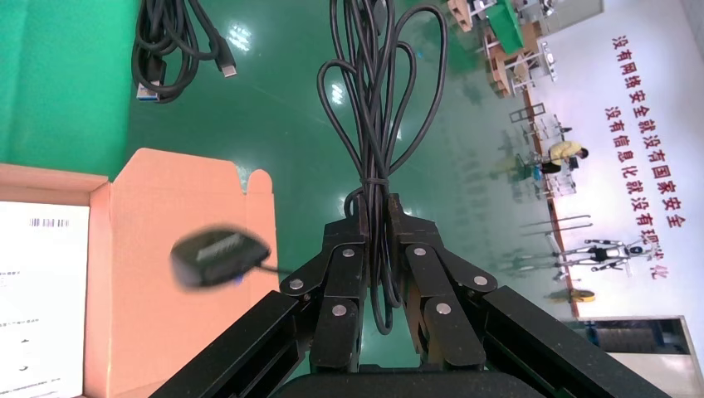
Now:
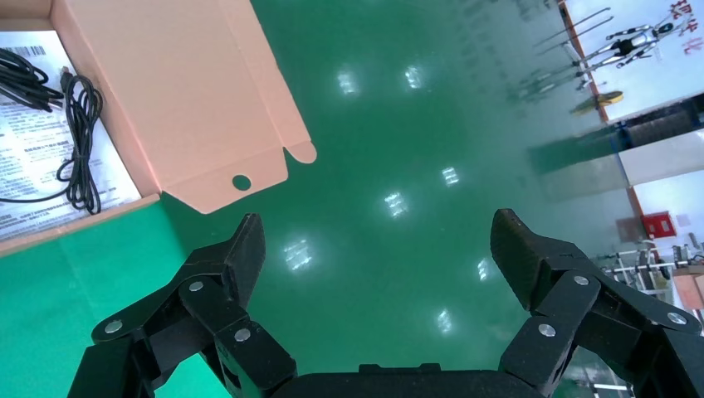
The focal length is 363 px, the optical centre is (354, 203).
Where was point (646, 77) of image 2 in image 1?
[617, 287]
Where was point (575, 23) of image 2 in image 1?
[559, 219]
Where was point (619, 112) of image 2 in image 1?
[590, 311]
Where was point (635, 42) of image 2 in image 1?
[609, 253]
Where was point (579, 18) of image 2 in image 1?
[563, 216]
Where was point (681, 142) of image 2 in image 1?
[646, 360]
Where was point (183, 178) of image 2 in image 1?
[138, 385]
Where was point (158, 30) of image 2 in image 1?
[180, 224]
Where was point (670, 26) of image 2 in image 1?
[640, 249]
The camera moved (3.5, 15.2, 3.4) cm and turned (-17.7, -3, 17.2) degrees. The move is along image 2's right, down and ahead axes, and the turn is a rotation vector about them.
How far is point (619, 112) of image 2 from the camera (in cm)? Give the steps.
Match in image 1: (590, 311)
Lens distortion: small
With the camera's turn undone = (590, 311) rotated by (17.7, 3, -17.2) degrees = (620, 121)
Parallax in y = 121 - 112 = 9 px, too small to triangulate
Depth ≈ 512.7 cm
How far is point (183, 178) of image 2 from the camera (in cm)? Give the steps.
Match in image 1: (138, 385)
Lens distortion: small
With the camera's turn undone = (138, 385) rotated by (17.7, 3, -17.2) degrees = (224, 303)
Parallax in y = 303 - 178 = 125 px
Pixels from centre = 303 - 203 = 100 px
Depth = (focal length · move down - pixels from centre · move ahead) / parallax = (363 · 15.2 - 100 · 3.4) / 125 = (5517.6 - 340) / 125 = 5177.6 / 125 = 41.4 cm
